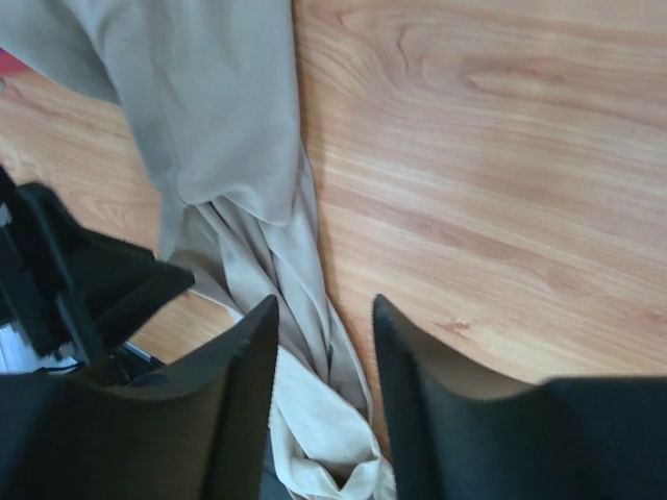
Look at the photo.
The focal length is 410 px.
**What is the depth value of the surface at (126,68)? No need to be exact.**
23 cm

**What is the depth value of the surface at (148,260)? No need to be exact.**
25 cm

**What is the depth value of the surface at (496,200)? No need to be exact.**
23 cm

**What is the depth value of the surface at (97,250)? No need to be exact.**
22 cm

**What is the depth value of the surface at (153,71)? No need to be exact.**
24 cm

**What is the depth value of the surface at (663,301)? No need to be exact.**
21 cm

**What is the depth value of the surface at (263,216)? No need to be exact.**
26 cm

